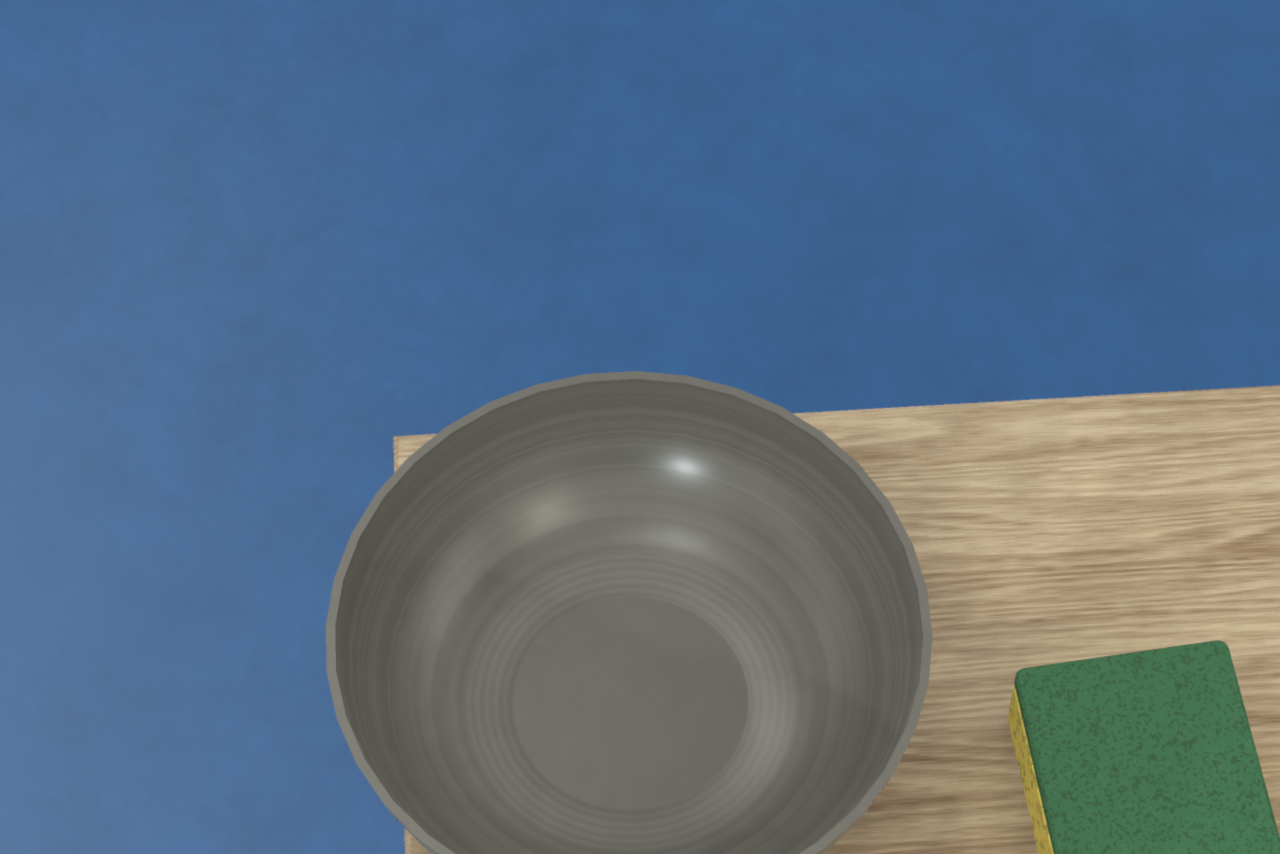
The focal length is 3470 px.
- Which one is closer to the lens, pixel (1066,119) or pixel (660,410), in this image?
[A] pixel (1066,119) [B] pixel (660,410)
- [B] pixel (660,410)
- From where the camera is, is the bowl near (629,627) the more distant one compared to pixel (1094,296)?
[A] No [B] Yes
- [A] No
- I'd like the distance from the camera to pixel (765,387).
[A] 516mm [B] 1036mm [C] 257mm [D] 2079mm
- [D] 2079mm
- For this image, determine the depth of pixel (504,461).
[A] 1170mm [B] 2154mm
- [A] 1170mm
- Camera-to-pixel (630,501) range?
[A] 1824mm [B] 1182mm
- [B] 1182mm
